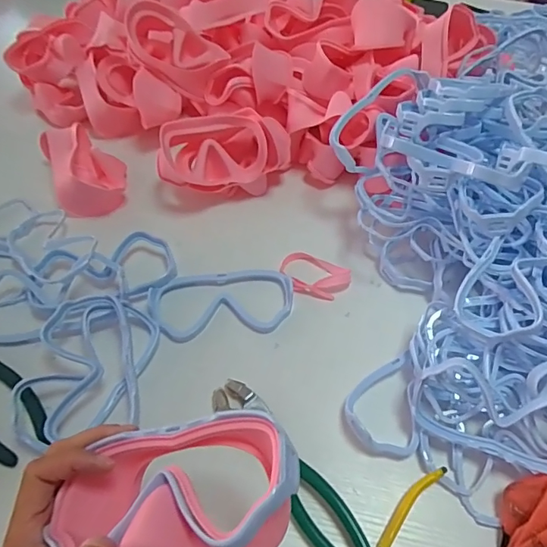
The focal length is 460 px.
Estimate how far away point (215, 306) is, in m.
0.490
